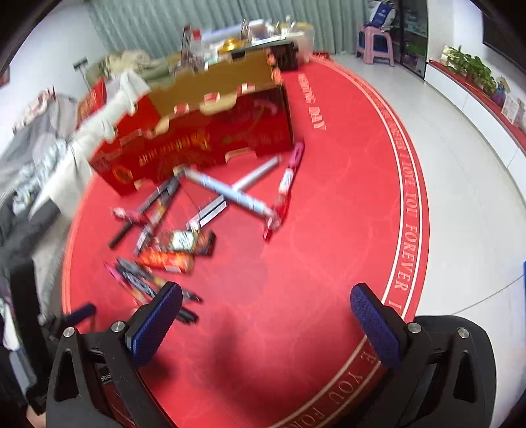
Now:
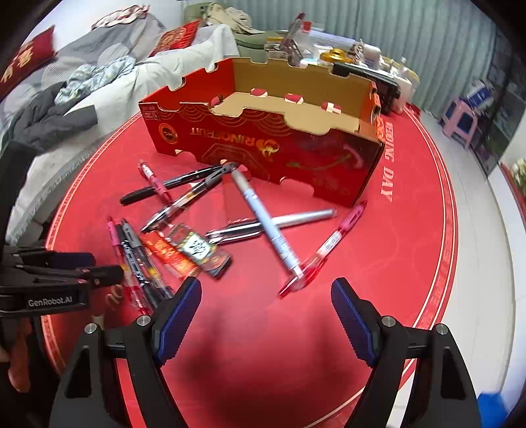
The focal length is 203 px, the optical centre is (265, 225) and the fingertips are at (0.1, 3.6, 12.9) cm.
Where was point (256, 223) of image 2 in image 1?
[221, 198]
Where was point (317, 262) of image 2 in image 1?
[283, 199]
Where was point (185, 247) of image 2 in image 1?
[174, 246]
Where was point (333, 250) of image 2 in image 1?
[293, 184]
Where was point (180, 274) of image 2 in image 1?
[179, 267]
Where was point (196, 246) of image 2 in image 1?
[182, 240]
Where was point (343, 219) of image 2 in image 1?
[288, 159]
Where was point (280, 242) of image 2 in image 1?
[243, 198]
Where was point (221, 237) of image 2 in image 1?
[198, 223]
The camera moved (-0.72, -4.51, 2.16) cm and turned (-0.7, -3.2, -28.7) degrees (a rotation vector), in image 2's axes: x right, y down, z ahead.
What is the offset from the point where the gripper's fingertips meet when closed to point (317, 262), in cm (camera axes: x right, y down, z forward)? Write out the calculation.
Match in image 1: (283, 199)
Lens distortion: small
With the camera's turn undone = (283, 199) rotated by (0.7, 3.2, 28.7) degrees = (305, 211)
Disparity in y = 211 - 262 = -51 px
Pixels from centre = 211 - 225 = -14 px
Depth = (focal length * move down - pixels from centre * move ahead) / disparity = (203 * (-4.51) - (-14) * 2.16) / (-51) = (-915.53 - (-30.24)) / (-51) = -885.29 / (-51) = 17.4 cm
Right of the camera ≈ 4.7 cm
Down from the camera ≈ 3.3 cm
Offset = (right, down, depth) - fingertips = (4.7, 3.3, 17.4) - (0.1, 3.6, 12.9) = (4.6, -0.3, 4.5) cm
If I closed now, would that point be between the fingertips? no
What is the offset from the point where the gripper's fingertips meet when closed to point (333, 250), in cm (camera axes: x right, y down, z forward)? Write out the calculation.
Match in image 1: (293, 184)
Lens distortion: small
With the camera's turn undone = (293, 184) rotated by (0.7, 3.2, 28.7) degrees = (321, 203)
Disparity in y = 203 - 250 = -47 px
Pixels from centre = 203 - 225 = -22 px
Depth = (focal length * move down - pixels from centre * move ahead) / disparity = (203 * (-4.51) - (-22) * 2.16) / (-47) = (-915.53 - (-47.52)) / (-47) = -868.01 / (-47) = 18.5 cm
Right of the camera ≈ 6.5 cm
Down from the camera ≈ 2.4 cm
Offset = (right, down, depth) - fingertips = (6.5, 2.4, 18.5) - (0.1, 3.6, 12.9) = (6.4, -1.2, 5.6) cm
If I closed now, would that point be between the fingertips? no
